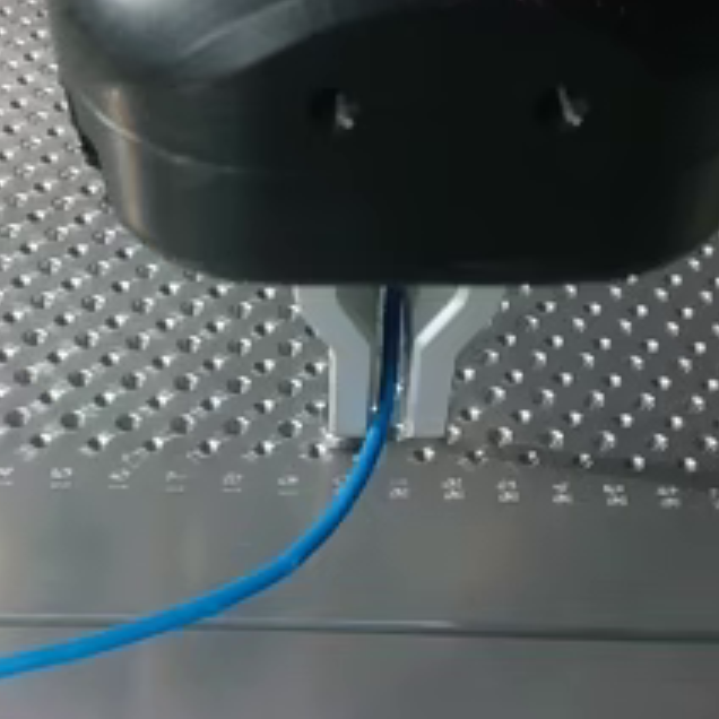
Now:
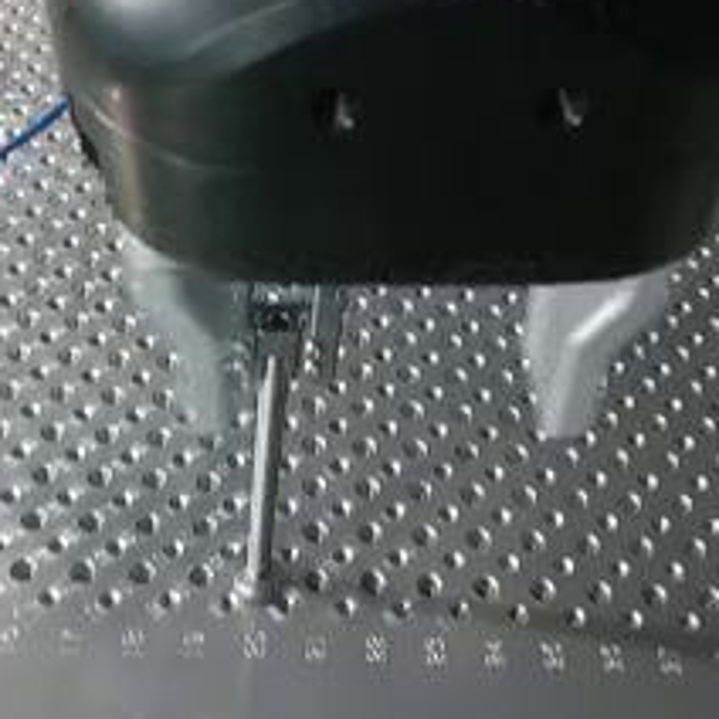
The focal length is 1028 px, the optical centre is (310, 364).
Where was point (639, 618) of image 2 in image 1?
[692, 464]
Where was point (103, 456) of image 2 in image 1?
[190, 326]
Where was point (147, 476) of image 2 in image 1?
[232, 343]
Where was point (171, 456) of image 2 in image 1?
[252, 326]
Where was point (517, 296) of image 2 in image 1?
hidden
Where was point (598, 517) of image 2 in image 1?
[652, 378]
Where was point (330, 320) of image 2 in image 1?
hidden
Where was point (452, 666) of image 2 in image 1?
[524, 503]
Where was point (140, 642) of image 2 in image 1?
[239, 482]
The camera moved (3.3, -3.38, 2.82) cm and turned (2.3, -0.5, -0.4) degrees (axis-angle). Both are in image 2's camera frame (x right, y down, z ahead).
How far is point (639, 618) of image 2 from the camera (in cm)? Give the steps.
Same point in image 1: (692, 464)
Lens distortion: small
Without the rotation = (692, 464) rotated by (-2.3, 0.5, 0.4) degrees = (703, 509)
Parallax in y = 509 − 618 = -109 px
Pixels from centre = 509 − 364 = 145 px
Depth = (focal length × move down − pixels from centre × move ahead) ÷ parallax = (1028 × (-3.38) − 145 × 2.82) ÷ (-109) = (-3474.64 − 408.9) ÷ (-109) = -3883.54 ÷ (-109) = 35.6 cm
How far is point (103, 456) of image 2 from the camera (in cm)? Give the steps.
Same point in image 1: (190, 326)
Lens distortion: small
Without the rotation = (190, 326) rotated by (-2.3, 0.5, 0.4) degrees = (199, 366)
Parallax in x = 199 − 103 = 96 px
Pixels from centre = 199 − 310 = -111 px
Depth = (focal length × move right − pixels from centre × move ahead) ÷ parallax = (1028 × 3.3 − (-111) × 2.82) ÷ 96 = (3392.4 − (-313.02)) ÷ 96 = 3705.42 ÷ 96 = 38.6 cm
